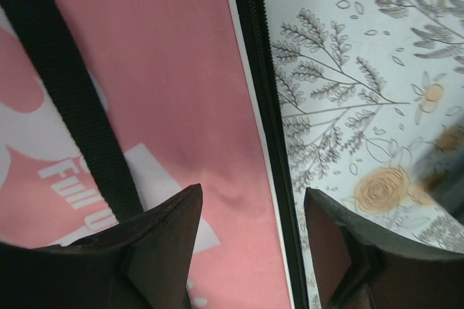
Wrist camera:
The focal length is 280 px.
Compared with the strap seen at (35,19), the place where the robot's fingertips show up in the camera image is lower.
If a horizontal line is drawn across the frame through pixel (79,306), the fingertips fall above it.
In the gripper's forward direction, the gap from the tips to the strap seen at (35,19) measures 1.2 inches.
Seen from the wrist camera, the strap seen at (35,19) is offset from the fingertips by 3.3 inches left.
